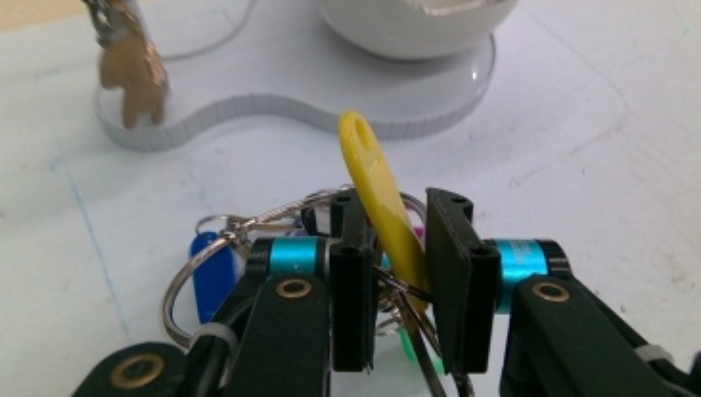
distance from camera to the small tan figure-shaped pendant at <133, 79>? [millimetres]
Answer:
183 millimetres
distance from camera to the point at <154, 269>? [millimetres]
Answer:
193 millimetres
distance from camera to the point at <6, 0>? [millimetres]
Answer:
304 millimetres
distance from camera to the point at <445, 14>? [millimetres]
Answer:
202 millimetres
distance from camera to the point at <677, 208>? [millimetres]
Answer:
239 millimetres
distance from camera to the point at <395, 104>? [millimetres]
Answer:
242 millimetres
